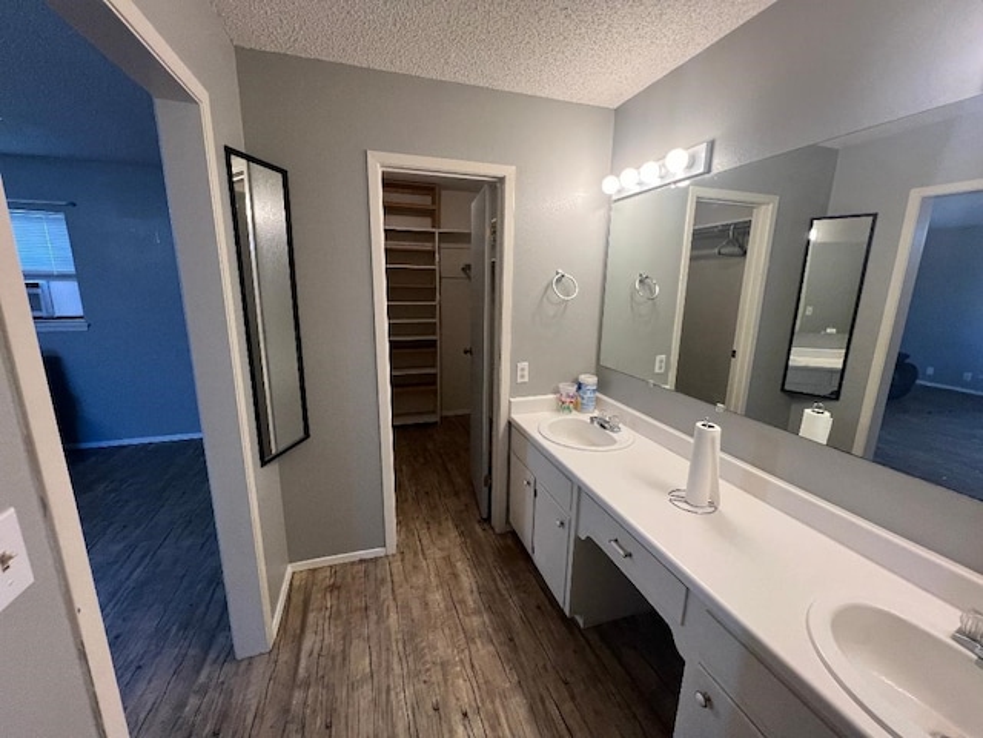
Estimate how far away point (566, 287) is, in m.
2.184
